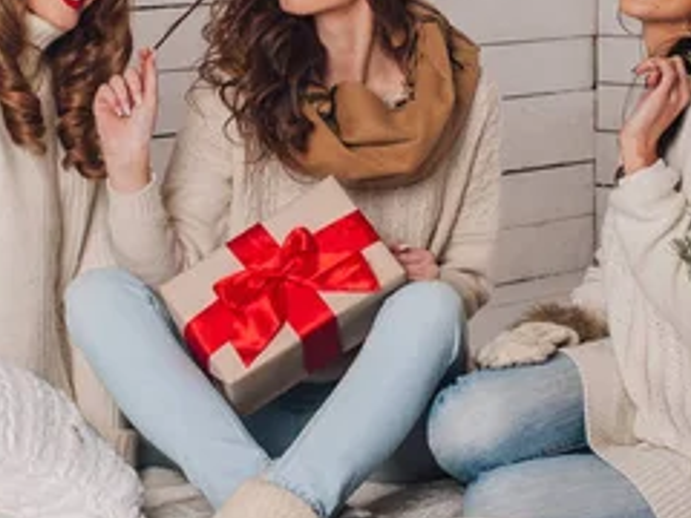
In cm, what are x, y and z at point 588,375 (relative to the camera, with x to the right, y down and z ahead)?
(31, 15, 319)

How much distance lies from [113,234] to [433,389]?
498mm

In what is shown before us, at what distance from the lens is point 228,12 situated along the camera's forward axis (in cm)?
346

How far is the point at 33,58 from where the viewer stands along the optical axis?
134 inches

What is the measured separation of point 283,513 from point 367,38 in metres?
0.78

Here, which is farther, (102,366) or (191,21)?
(191,21)

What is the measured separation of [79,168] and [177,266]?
19 centimetres

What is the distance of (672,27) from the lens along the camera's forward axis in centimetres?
323

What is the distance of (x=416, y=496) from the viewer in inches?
136

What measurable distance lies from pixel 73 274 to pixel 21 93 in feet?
0.96

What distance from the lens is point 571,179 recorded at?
5427 mm

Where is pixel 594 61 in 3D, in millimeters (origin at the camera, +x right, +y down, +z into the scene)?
(540, -428, 5451)

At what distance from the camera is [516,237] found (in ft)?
17.4

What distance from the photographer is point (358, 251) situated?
10.6 feet

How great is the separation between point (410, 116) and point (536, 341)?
36cm

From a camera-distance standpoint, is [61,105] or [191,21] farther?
[191,21]

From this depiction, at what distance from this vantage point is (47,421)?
317 centimetres

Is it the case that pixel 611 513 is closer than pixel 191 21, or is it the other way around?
pixel 611 513

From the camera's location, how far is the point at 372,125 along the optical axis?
132 inches

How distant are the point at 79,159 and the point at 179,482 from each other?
485 mm

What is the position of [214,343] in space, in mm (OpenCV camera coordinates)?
(-169, 109, 3238)
